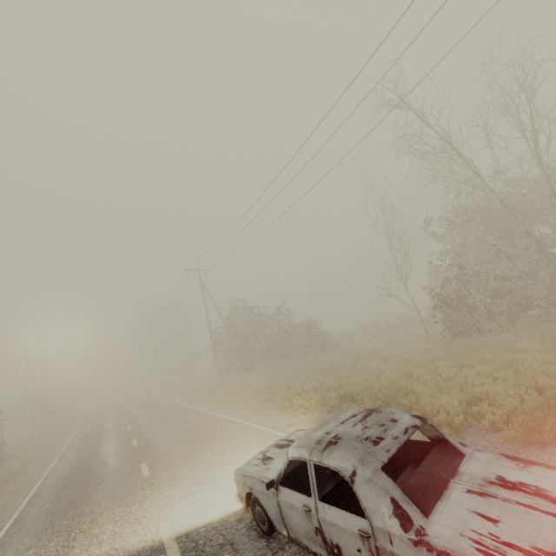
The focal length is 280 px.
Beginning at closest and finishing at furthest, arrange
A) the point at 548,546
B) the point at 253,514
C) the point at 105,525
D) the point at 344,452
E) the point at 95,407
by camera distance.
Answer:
the point at 548,546 < the point at 344,452 < the point at 253,514 < the point at 105,525 < the point at 95,407

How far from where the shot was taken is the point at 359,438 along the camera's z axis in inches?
130

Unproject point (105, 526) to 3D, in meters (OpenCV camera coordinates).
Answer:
(-3.77, 5.45, 6.08)

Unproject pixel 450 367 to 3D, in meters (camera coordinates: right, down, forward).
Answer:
(6.08, 3.14, 9.80)

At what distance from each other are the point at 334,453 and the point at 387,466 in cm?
146

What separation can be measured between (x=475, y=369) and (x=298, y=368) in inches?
517

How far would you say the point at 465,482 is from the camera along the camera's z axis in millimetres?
2791

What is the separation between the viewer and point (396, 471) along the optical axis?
13.5 ft

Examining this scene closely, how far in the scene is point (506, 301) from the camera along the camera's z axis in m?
11.9

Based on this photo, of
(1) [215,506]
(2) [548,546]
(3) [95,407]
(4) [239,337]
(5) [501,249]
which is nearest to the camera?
(2) [548,546]

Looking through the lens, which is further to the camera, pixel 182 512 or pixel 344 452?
pixel 182 512

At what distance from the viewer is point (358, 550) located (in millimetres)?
2789

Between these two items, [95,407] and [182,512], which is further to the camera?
[95,407]

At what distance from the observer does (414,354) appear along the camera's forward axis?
41.3 ft

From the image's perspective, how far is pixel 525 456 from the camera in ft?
15.1

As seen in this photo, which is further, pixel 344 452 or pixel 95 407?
pixel 95 407

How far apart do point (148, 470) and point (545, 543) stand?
9832 millimetres

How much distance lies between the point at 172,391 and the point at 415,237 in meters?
31.0

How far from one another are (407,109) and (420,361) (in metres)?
10.3

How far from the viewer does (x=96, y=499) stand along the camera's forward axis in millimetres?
7770

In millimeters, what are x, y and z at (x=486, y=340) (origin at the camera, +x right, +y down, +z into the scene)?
(8696, 2585, 11570)

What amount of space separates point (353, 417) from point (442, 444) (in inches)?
44.0

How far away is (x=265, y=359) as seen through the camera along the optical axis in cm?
2469
